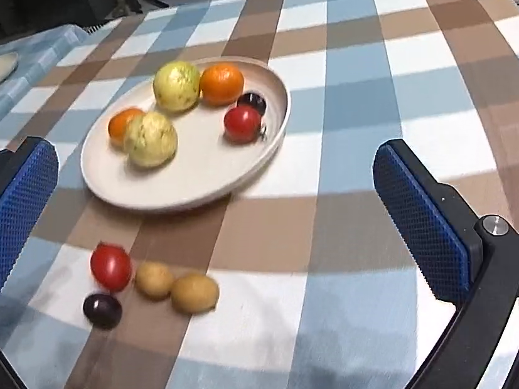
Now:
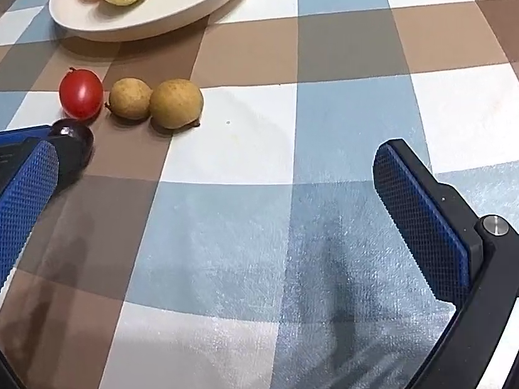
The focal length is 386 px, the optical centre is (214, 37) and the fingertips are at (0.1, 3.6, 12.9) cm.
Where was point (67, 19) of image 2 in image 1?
[98, 180]
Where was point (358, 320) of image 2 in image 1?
out of view
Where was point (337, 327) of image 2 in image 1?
out of view
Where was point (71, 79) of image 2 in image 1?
[101, 254]
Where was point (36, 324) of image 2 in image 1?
out of view
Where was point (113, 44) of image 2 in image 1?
[140, 215]
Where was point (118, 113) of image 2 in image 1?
[143, 291]
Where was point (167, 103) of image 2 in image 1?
[185, 297]
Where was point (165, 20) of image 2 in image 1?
[188, 202]
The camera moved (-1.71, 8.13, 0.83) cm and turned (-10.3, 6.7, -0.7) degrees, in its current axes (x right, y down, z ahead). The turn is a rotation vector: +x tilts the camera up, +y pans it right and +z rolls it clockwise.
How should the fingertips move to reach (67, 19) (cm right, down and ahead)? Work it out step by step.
Same point in image 1: (98, 180)
Lens distortion: too large to triangulate
Estimated depth ~ 32.2 cm
Right of the camera ~ -12.9 cm
Down from the camera ~ -1.6 cm
Offset = (right, down, depth) - fingertips = (-12.9, -1.6, 32.2) - (0.1, 3.6, 12.9) = (-13.0, -5.2, 19.3) cm
Between the fingers? no
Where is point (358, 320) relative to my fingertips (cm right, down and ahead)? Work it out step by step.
Same point in image 1: out of view, so can't triangulate
Estimated depth ~ 11.0 cm
Right of the camera ~ 5.5 cm
Down from the camera ~ 10.9 cm
Offset = (right, down, depth) - fingertips = (5.5, 10.9, 11.0) - (0.1, 3.6, 12.9) = (5.4, 7.3, -1.9) cm
Between the fingers? no
